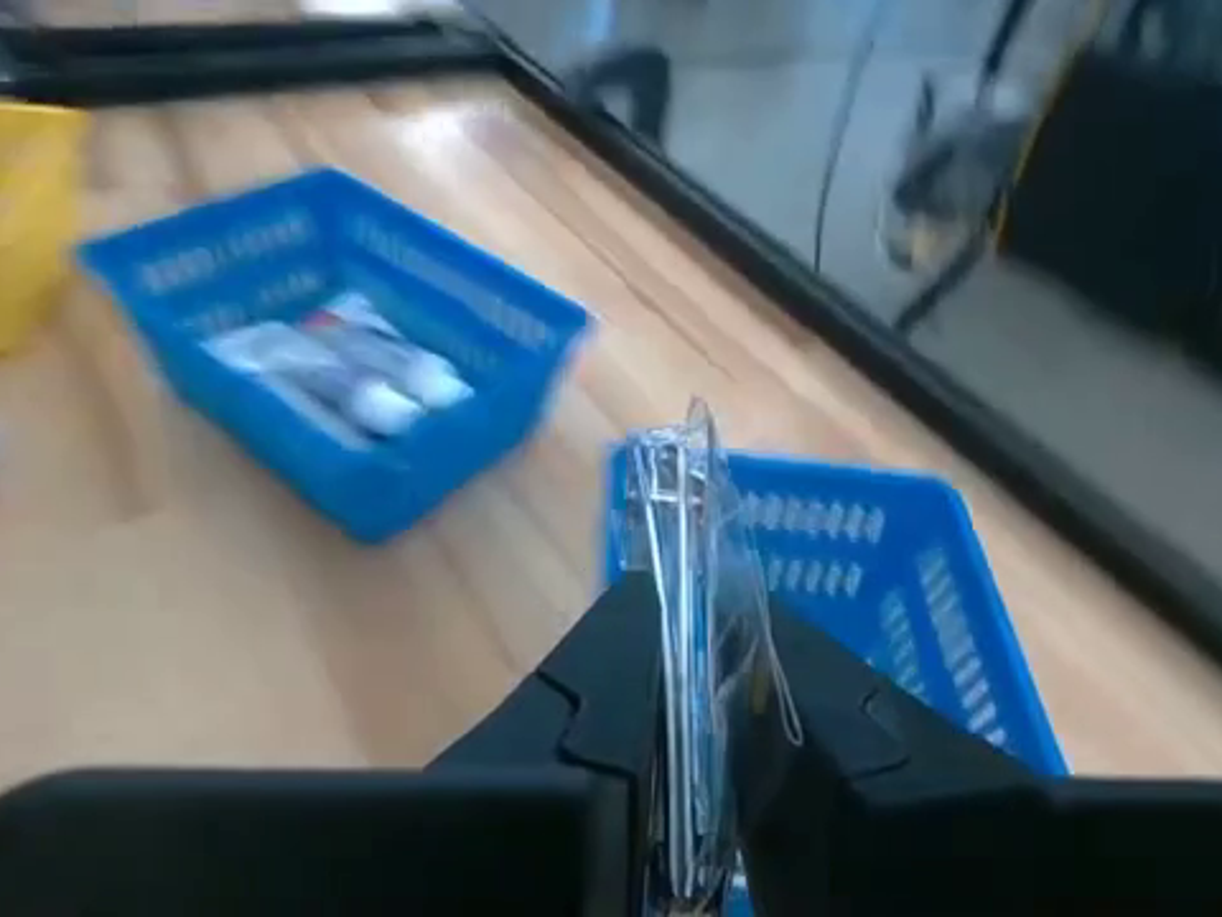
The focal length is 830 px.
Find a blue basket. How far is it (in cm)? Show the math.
Location: (260, 253)
Edge pixels: (201, 204), (503, 454)
Size in the image = √((503 − 201)² + (454 − 204)²) = 392 px
Physical size ≈ 15.4 cm
Depth = focal length × physical size ÷ size in the image = 830 × 15.4 ÷ 392 = 32.6 cm
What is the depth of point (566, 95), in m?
0.550
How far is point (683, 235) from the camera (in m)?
0.474
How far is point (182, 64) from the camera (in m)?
0.501
